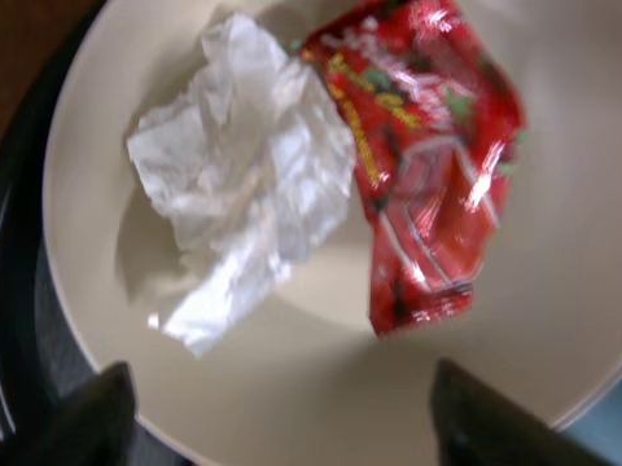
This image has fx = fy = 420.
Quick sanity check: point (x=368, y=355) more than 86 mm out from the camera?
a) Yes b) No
a
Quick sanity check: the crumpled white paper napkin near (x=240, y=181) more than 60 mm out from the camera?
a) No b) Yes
b
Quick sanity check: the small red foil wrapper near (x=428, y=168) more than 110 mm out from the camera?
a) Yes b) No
a
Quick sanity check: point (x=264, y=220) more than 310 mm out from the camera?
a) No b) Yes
a
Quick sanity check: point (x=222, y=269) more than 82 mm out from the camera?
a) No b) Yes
b
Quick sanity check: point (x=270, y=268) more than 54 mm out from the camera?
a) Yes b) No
a
